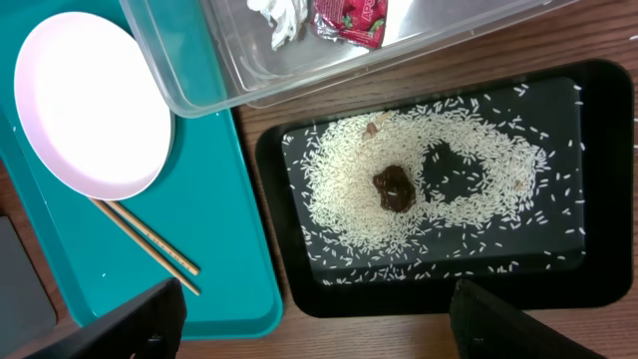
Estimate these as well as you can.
The forward offset of the black tray located at (588, 279) from the gripper's fingertips along the gripper's pointing direction is 143 mm.
Looking down the gripper's axis, the fingertips are behind the round pinkish-white plate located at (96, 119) by 266 mm.
With respect to the fingers, the black tray located at (588, 279) is located on the right.
In the left-right direction, the round pinkish-white plate is displaced from the claw by 238 mm left.
